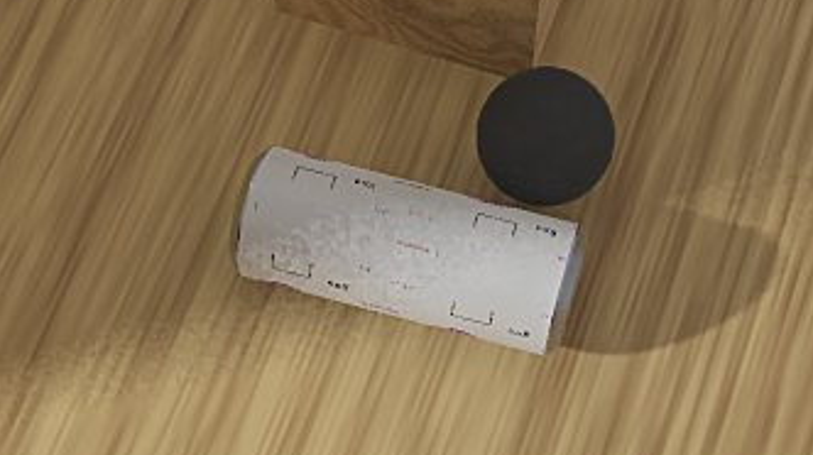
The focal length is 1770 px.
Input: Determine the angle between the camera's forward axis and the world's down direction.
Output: about 25 degrees
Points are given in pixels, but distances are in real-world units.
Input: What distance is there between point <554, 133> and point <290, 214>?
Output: about 107 mm
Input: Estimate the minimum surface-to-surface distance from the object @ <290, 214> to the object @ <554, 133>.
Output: about 8 mm
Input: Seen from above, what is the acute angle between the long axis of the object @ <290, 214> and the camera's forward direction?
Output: about 73 degrees
